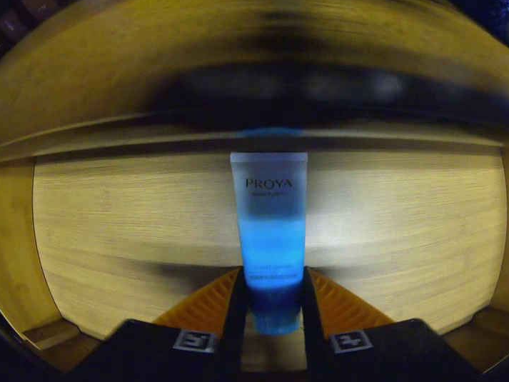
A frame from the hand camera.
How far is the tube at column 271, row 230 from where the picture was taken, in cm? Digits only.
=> 10.8
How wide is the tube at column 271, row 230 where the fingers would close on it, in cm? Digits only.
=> 3.2
